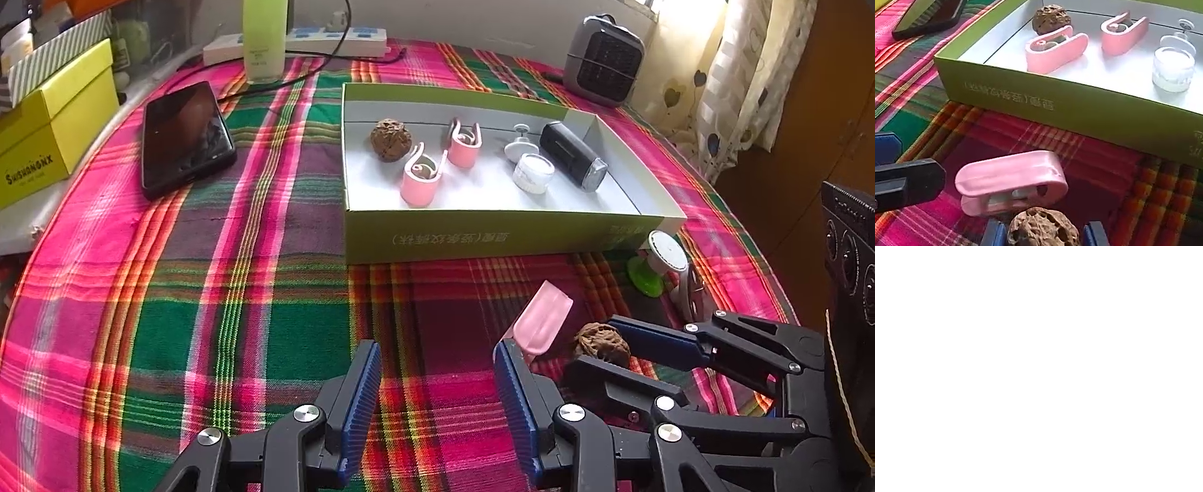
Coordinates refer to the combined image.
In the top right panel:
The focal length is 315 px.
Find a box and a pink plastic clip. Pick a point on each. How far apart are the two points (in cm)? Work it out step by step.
Box: pixel (1094, 111), depth ≈ 15.1 cm
Pink plastic clip: pixel (1010, 183), depth ≈ 12.9 cm
Offset across the image ≈ 5.1 cm
Depth offset = 15.1 - 12.9 = 2.2 cm
Total distance = √(offset across the image² + depth offset²) = √(5.1² + 2.2²) = 5.6 cm
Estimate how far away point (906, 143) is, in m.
0.186
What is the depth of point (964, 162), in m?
0.169
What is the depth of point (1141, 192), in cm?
14.2
